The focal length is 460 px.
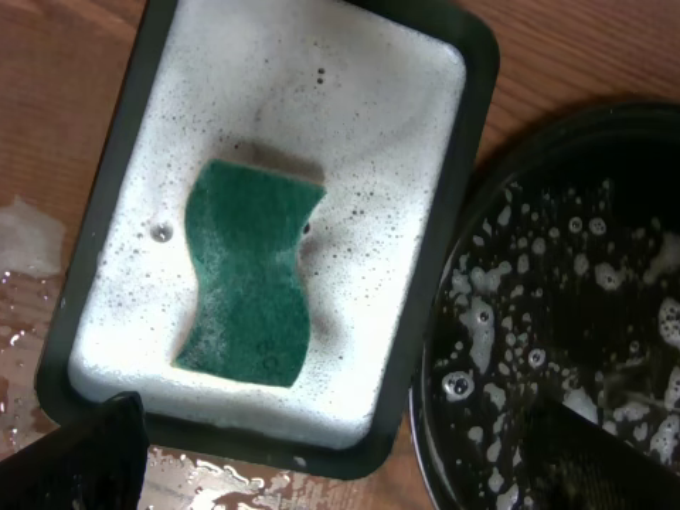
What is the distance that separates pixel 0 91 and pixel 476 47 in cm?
27.4

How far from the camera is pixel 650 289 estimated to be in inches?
13.24

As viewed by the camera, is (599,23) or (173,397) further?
(599,23)

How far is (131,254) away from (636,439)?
37.0 centimetres

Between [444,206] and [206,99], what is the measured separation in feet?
0.512

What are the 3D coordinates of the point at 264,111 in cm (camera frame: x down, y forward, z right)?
(-8.4, 26.7, -4.4)

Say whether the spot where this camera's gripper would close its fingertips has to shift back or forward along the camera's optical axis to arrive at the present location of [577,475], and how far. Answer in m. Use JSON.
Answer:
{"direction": "back", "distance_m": 0.019}

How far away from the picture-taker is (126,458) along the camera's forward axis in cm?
8.6

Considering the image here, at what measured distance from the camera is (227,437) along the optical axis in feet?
0.853

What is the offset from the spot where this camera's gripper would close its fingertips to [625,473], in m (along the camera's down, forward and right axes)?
(-0.003, -0.031, 0.042)

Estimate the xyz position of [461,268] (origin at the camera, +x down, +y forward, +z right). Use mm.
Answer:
(9, 301, 79)

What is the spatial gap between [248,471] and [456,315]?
6.45 inches

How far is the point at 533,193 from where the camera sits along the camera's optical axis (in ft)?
1.016

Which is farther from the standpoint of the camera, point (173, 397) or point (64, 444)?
point (173, 397)

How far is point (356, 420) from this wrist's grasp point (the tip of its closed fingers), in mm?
200

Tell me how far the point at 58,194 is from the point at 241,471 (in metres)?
0.194

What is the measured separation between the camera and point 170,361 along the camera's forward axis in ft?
0.842

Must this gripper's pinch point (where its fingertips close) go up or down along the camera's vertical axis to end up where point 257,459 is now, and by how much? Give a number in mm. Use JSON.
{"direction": "down", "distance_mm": 80}

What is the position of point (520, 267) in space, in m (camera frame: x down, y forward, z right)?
(0.008, 0.311, 0.122)

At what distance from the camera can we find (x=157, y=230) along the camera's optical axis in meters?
0.254

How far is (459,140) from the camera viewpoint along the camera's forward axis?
0.293m

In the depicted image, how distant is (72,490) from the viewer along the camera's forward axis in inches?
2.77

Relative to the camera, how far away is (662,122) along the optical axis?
32.6 centimetres

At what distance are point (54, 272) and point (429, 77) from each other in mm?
250

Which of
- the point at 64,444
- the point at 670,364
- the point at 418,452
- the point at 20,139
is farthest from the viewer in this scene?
the point at 670,364

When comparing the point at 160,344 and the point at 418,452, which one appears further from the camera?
the point at 418,452

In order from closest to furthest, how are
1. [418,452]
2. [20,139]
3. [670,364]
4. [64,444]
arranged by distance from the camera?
1. [64,444]
2. [20,139]
3. [418,452]
4. [670,364]
